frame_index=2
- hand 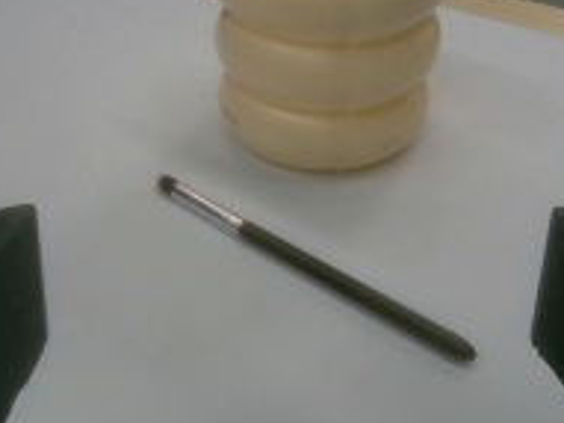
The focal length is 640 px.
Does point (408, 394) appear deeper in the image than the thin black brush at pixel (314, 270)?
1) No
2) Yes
1
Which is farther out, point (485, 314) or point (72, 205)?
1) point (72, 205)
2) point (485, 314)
1
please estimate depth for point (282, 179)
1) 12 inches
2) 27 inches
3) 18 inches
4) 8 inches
1
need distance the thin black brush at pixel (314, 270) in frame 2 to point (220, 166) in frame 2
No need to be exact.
3 inches
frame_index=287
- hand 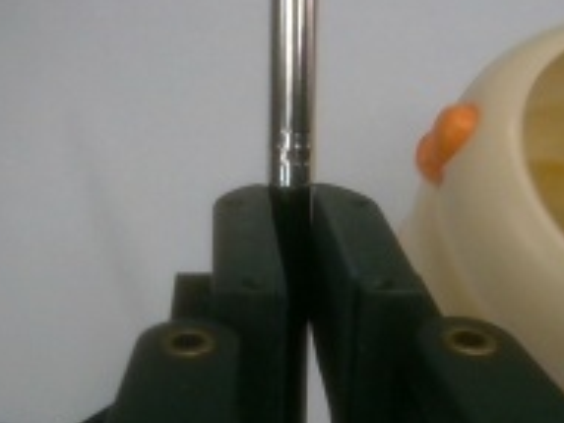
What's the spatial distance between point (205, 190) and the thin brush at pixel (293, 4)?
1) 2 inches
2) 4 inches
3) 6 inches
3
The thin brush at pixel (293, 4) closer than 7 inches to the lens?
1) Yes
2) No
1
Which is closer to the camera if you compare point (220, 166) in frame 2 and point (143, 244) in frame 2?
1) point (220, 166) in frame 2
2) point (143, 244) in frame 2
2
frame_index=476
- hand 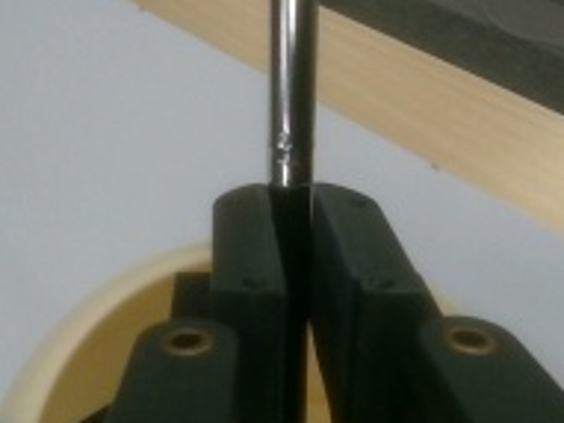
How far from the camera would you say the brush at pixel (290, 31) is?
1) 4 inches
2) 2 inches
1
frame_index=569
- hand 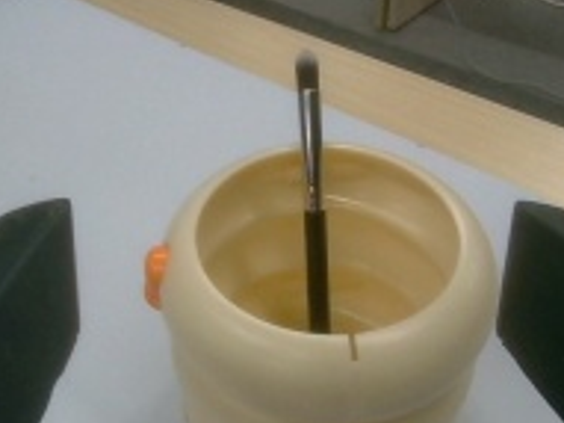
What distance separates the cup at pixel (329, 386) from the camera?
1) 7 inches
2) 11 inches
1
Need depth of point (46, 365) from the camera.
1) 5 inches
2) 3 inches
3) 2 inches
2
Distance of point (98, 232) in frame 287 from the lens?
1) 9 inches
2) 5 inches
1
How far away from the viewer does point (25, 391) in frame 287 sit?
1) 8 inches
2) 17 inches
1
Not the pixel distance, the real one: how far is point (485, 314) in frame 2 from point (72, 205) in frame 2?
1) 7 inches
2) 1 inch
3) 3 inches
1
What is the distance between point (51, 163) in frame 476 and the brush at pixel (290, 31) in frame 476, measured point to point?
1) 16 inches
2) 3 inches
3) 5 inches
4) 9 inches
4
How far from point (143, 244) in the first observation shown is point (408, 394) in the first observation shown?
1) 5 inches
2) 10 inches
1
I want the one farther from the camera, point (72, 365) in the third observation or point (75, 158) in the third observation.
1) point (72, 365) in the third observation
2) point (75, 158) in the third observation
2
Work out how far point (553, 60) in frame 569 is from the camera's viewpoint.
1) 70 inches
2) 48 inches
1
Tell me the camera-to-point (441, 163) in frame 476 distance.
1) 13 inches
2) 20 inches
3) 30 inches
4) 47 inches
1
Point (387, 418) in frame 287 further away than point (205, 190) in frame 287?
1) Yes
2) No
2
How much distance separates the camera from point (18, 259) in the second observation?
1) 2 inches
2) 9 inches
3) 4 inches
2
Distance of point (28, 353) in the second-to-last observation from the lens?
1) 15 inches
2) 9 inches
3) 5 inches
2
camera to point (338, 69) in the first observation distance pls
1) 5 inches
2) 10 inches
2
